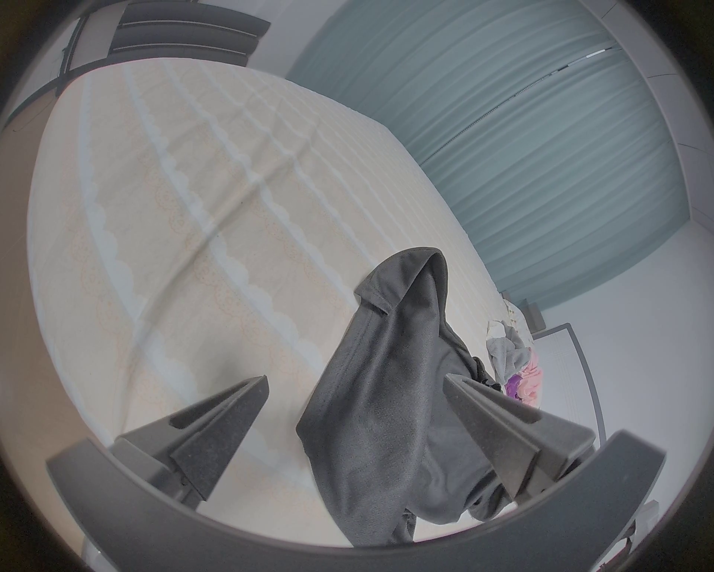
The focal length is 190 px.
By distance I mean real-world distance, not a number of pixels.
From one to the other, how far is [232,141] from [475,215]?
1.601 metres

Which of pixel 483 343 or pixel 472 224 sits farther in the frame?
pixel 472 224

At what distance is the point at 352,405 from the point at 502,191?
64.95 inches

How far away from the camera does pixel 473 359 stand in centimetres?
32.8

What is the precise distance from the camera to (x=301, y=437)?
0.343ft

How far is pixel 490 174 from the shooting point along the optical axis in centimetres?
109.6

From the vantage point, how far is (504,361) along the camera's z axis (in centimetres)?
45.0

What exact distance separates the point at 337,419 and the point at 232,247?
15.7 cm

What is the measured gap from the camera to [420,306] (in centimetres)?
20.8

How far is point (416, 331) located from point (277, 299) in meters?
0.137

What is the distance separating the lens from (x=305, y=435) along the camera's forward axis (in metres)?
0.106

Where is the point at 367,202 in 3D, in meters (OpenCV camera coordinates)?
(0.021, -0.145, 0.320)

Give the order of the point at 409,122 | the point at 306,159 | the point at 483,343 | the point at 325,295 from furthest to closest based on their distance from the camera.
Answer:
1. the point at 409,122
2. the point at 483,343
3. the point at 306,159
4. the point at 325,295

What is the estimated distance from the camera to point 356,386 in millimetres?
156

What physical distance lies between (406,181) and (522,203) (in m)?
1.197

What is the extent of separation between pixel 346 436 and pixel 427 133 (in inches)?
66.36

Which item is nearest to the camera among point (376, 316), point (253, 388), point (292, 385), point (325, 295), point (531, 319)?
point (253, 388)

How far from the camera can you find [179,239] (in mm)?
108

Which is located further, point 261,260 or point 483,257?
point 483,257

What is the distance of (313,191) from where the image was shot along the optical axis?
0.232m

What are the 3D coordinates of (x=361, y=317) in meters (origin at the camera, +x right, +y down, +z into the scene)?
(0.006, 0.032, 0.196)

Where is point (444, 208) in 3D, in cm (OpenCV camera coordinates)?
(46.9, -40.7, 91.8)

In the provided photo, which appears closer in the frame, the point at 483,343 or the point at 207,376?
the point at 207,376
